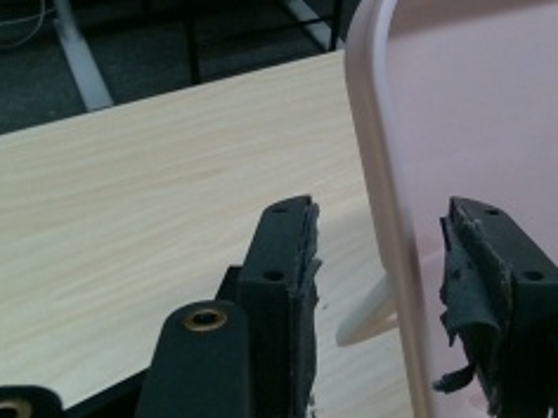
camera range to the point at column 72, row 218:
387 mm
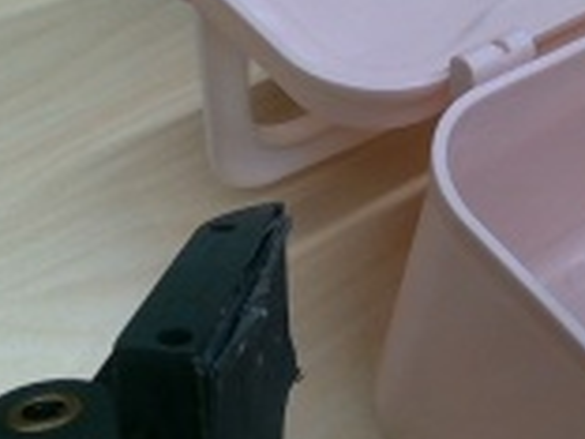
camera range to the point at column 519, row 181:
225 mm
